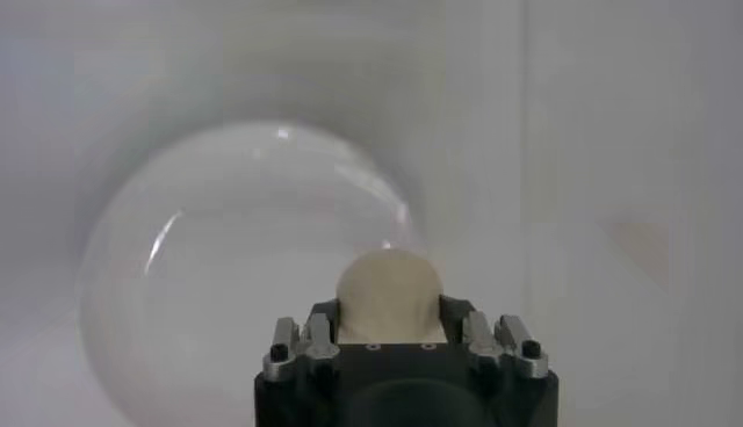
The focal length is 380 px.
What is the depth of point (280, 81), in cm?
37.3
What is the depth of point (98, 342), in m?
0.317
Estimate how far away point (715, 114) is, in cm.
60.9
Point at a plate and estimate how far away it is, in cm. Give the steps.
Location: (174, 290)
Opposite edges: (105, 390), (342, 139)
Apparent span = √((342 − 105)² + (390 − 139)²) = 345 px
Real span ≈ 30.2 cm
Distance from the camera = focal length × real span ÷ apparent span = 380 × 30.2 ÷ 345 = 33.3 cm
